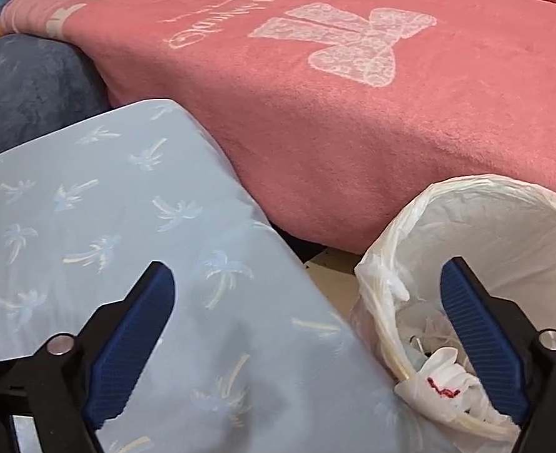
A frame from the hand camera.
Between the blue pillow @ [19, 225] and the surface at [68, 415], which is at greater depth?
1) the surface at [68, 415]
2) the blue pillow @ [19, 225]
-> 2
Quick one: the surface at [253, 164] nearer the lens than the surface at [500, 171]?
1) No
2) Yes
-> 1
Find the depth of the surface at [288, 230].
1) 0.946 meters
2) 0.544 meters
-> 2
